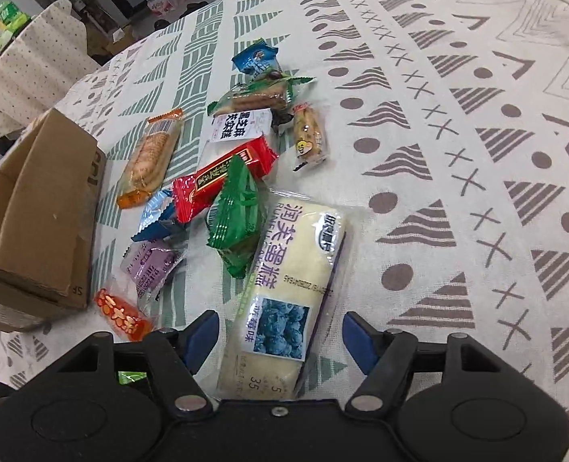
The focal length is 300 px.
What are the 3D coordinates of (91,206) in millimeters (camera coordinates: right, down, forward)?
(-197, -27, 261)

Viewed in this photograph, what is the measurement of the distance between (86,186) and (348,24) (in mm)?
327

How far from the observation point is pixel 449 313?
131mm

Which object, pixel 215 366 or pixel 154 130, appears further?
pixel 154 130

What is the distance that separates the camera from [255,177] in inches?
6.87

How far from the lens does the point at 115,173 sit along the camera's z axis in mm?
291

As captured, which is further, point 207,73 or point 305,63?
point 207,73

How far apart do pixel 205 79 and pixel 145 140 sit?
11.2 cm

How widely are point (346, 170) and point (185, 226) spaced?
118 mm

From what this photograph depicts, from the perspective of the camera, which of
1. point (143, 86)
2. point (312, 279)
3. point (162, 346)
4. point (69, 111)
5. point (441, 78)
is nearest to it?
point (162, 346)

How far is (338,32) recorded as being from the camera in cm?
26.3

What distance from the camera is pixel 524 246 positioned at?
0.417 feet

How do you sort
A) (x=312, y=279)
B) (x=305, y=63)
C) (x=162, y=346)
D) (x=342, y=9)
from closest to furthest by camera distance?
(x=162, y=346), (x=312, y=279), (x=305, y=63), (x=342, y=9)

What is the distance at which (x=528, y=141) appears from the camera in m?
0.148

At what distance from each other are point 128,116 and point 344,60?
0.931ft

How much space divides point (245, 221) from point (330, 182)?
6.6 cm

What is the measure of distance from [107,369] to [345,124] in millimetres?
206

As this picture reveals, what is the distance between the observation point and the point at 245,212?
15.8 cm

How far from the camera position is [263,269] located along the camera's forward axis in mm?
150

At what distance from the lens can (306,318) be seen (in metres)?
0.143

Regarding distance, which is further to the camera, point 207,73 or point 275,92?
point 207,73

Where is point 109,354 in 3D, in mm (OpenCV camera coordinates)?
(-50, 35, 70)

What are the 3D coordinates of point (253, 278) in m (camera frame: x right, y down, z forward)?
(-0.015, 0.024, 0.150)
